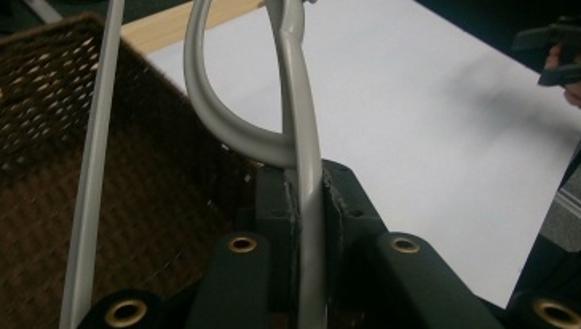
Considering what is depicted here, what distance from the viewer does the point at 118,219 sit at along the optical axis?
0.311m

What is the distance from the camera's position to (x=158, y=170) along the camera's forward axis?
1.149 ft

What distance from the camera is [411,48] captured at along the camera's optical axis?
1.964 feet

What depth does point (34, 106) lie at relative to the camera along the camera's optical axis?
0.313 m

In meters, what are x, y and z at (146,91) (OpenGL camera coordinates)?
(-0.133, 0.067, -0.310)

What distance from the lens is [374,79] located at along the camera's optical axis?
0.528m

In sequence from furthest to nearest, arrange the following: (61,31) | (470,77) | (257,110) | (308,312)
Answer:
(470,77)
(257,110)
(61,31)
(308,312)

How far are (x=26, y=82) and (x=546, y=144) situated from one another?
2.148 ft

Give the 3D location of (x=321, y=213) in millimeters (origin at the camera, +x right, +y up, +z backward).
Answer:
(8, -13, -90)

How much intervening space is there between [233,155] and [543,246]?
529 mm

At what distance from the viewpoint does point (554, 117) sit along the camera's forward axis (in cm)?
57.2

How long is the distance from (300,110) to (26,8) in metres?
1.935

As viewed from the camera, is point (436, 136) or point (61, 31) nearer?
point (61, 31)

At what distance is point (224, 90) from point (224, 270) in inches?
16.19

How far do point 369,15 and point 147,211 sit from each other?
0.525 m

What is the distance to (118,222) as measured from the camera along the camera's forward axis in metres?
0.310

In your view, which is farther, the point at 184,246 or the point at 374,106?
the point at 374,106

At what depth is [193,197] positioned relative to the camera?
1.120ft

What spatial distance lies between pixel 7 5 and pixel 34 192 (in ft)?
5.366

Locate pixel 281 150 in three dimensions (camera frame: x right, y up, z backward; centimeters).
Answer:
(-0.3, 0.4, -10.0)

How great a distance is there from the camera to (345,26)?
0.596 meters

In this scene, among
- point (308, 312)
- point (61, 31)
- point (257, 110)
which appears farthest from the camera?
point (257, 110)
